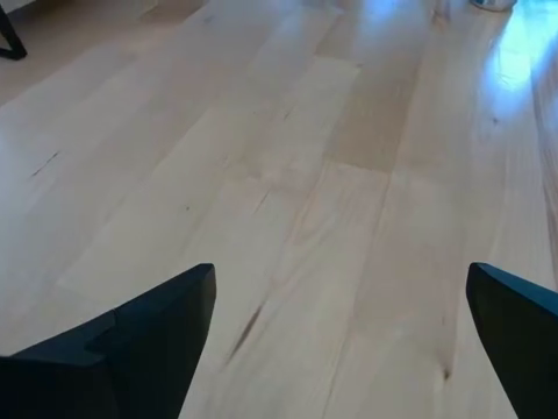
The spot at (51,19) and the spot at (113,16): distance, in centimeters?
5.8 centimeters.

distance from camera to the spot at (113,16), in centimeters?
38.4 centimeters.

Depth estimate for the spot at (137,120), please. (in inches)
10.8 inches.

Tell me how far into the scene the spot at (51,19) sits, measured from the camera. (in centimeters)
38.1 centimeters.

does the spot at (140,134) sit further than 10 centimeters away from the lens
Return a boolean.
True

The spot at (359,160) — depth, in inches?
9.6 inches.

